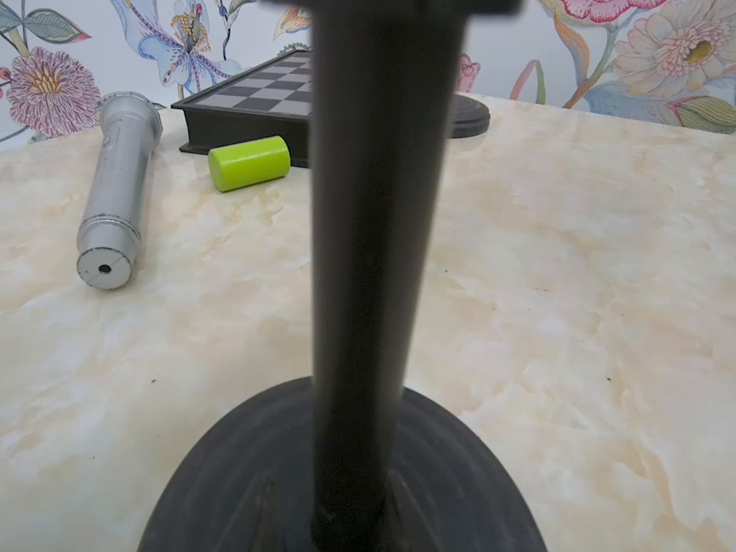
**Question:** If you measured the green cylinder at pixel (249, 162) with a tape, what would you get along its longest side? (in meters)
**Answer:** 0.063 m

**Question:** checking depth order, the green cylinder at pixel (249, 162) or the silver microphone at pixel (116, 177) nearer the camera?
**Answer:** the silver microphone

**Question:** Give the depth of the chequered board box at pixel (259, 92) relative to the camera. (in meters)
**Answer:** 0.393 m

